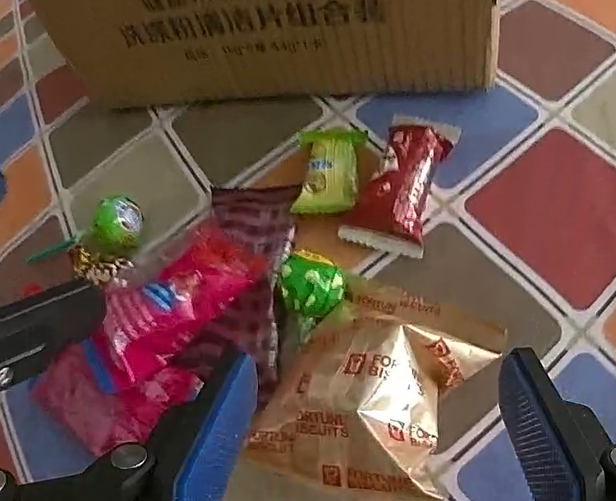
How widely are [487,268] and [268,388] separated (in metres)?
0.094

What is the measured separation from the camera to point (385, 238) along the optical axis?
0.196m

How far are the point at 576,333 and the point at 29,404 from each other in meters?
0.239

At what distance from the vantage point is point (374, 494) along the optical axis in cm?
12.6

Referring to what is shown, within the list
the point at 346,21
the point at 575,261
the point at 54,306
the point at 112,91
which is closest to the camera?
the point at 54,306

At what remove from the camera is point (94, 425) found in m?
0.180

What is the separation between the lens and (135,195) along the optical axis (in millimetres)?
254

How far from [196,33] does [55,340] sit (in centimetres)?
16.1

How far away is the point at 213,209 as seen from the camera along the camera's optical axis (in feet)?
0.744

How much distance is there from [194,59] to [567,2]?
0.728 ft

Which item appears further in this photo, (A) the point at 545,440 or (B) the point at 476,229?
(B) the point at 476,229

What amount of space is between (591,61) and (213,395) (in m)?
0.246

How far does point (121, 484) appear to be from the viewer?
0.072 m

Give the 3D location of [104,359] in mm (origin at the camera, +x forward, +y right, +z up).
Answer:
(169, -73, -39)

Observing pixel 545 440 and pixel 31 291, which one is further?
pixel 31 291

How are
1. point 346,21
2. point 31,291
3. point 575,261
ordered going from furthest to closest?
point 31,291, point 346,21, point 575,261

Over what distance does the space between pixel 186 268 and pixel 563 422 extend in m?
0.138

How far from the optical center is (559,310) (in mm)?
171

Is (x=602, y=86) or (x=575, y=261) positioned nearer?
(x=575, y=261)

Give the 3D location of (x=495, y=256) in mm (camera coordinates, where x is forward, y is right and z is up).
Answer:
(188, 73, -3)

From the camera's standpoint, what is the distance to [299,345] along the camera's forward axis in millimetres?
183

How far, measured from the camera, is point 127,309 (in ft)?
0.576

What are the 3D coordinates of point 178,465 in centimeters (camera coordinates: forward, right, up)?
(7.9, -2.3, -3.6)
